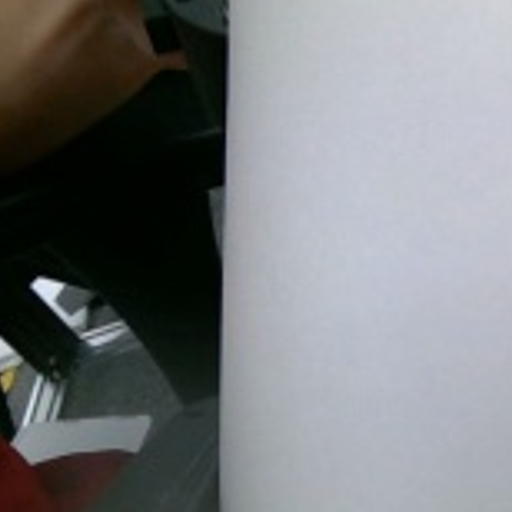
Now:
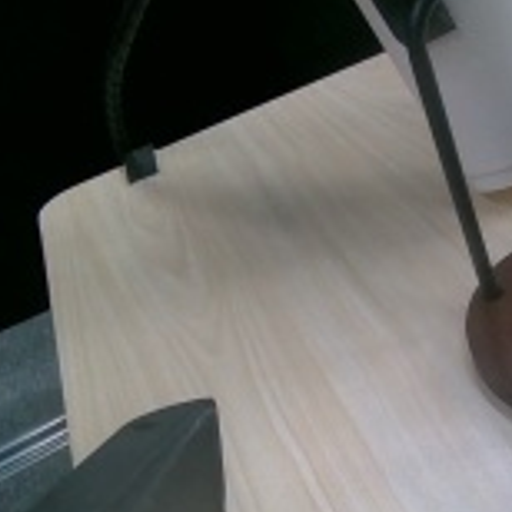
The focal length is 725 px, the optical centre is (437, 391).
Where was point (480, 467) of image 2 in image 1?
out of view
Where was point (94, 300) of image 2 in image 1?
hidden
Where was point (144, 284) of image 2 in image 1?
hidden
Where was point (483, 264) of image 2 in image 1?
out of view
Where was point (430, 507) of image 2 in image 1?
out of view
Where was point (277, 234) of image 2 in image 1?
out of view
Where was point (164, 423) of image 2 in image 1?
on the gripper
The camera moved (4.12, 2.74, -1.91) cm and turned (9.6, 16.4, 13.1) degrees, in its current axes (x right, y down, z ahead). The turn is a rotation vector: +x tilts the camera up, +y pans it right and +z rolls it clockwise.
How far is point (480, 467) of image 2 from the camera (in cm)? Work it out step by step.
In image 1: out of view, so can't triangulate
Depth by eye ≈ 25.0 cm
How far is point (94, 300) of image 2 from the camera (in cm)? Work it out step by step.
In image 1: hidden, so can't triangulate
Depth by eye ≈ 38.5 cm
